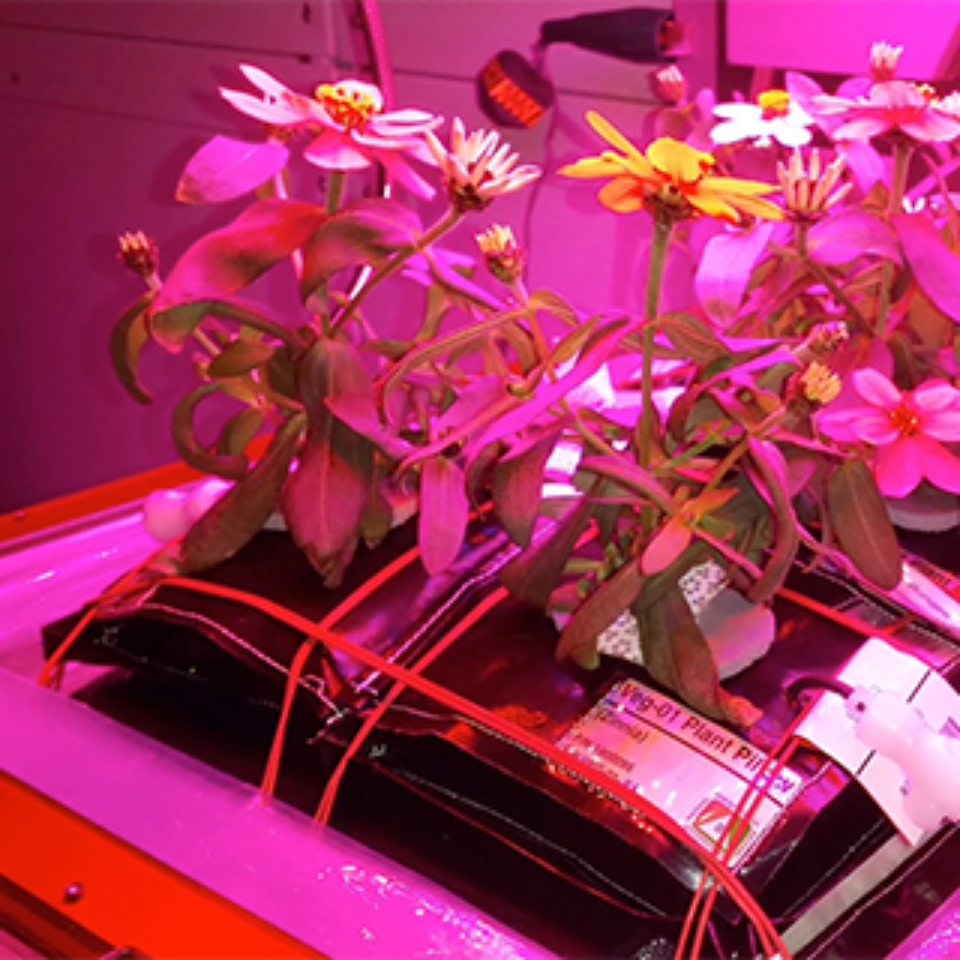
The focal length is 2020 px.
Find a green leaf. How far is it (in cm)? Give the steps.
Location: (328, 463)
Edges: (328, 583), (334, 340)
Span in pixels = √((334 - 328)² + (583 - 340)²) = 243 px
Actual span ≈ 7.4 cm
Depth = focal length · actual span / span in pixels = 2020 · 7.4 / 243 = 61.5 cm
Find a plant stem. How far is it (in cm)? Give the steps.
Location: (649, 343)
Edges: (643, 466), (658, 220)
Span in pixels = √((658 - 643)² + (466 - 220)²) = 246 px
Actual span ≈ 7.5 cm
Depth = focal length · actual span / span in pixels = 2020 · 7.5 / 246 = 61.6 cm
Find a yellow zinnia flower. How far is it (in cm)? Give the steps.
Location: (667, 181)
Edges: (562, 169), (781, 211)
Span in pixels = √((781 - 562)² + (211 - 169)²) = 223 px
Actual span ≈ 6.2 cm
Depth = focal length · actual span / span in pixels = 2020 · 6.2 / 223 = 56.2 cm
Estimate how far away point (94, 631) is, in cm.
64.3
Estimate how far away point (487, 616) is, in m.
0.627
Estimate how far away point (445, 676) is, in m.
0.595
